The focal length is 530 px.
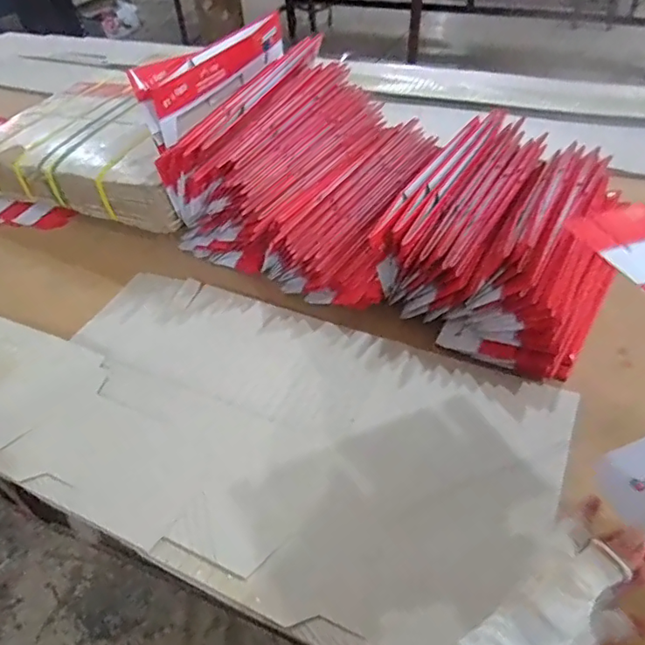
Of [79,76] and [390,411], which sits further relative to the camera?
[79,76]

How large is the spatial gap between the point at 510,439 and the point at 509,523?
0.335ft

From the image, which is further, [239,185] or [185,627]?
[185,627]

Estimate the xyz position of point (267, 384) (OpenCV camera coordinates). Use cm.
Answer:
(-7.2, 8.1, 68.7)

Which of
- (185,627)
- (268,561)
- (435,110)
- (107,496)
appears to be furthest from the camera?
(435,110)

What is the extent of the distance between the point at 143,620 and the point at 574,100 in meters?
1.46

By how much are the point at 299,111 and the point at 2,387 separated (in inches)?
23.93

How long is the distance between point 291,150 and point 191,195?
0.17 metres

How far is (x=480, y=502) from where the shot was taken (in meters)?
0.55

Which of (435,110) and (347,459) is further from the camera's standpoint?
(435,110)

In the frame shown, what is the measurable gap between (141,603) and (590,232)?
1121mm

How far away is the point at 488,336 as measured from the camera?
0.68 metres

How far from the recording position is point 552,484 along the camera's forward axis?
55.7cm

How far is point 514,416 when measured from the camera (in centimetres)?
62.3

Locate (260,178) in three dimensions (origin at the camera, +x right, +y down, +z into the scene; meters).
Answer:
(-0.092, -0.211, 0.781)

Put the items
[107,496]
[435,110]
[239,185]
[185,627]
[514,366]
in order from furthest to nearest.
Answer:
1. [435,110]
2. [185,627]
3. [239,185]
4. [514,366]
5. [107,496]

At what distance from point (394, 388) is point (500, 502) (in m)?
0.18

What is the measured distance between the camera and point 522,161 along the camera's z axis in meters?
0.82

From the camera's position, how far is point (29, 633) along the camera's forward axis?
42.95 inches

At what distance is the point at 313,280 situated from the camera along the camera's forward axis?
763 millimetres

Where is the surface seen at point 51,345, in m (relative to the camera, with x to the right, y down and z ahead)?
(-0.379, 0.032, 0.744)

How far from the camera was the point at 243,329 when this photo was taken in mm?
760

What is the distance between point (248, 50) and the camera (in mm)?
943
